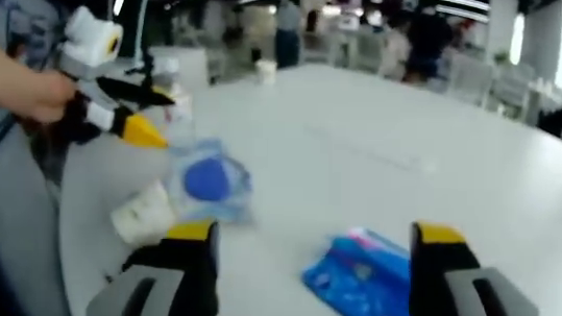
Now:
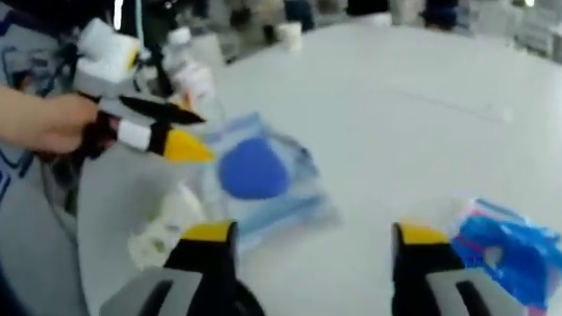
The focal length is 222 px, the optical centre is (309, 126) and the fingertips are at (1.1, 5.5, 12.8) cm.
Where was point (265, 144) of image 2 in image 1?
[220, 164]
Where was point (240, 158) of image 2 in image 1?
[200, 170]
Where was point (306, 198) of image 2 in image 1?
[238, 206]
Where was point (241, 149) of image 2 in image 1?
[202, 164]
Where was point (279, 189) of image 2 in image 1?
[222, 197]
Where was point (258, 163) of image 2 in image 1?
[211, 176]
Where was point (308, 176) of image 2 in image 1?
[244, 191]
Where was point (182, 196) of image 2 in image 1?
[156, 190]
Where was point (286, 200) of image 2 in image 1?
[224, 205]
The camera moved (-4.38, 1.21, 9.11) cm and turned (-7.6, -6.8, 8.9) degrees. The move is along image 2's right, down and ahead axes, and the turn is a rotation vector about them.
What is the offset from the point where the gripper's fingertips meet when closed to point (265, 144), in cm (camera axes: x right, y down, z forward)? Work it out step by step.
In image 1: (220, 164)
Lens distortion: too large to triangulate
Depth ≈ 27.9 cm
Right of the camera ≈ -5.7 cm
Down from the camera ≈ 2.3 cm
Offset = (right, down, depth) - fingertips = (-5.7, 2.3, 27.9) - (1.1, 5.5, 12.8) = (-6.8, -3.2, 15.1) cm
If I closed now, would that point be between the fingertips? no
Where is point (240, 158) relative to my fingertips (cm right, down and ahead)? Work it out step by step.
In image 1: (200, 170)
Lens distortion: too large to triangulate
Depth ≈ 26.3 cm
Right of the camera ≈ -8.6 cm
Down from the camera ≈ 3.9 cm
Offset = (right, down, depth) - fingertips = (-8.6, 3.9, 26.3) - (1.1, 5.5, 12.8) = (-9.7, -1.6, 13.5) cm
If I closed now, would that point be between the fingertips? no
